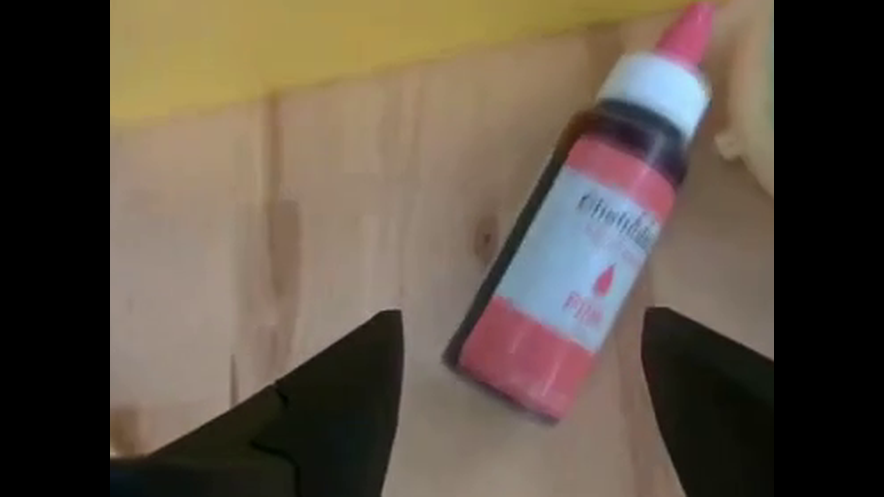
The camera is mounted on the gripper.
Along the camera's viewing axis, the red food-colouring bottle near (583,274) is 13.2 cm out.
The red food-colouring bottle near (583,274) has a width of 3.1 cm.
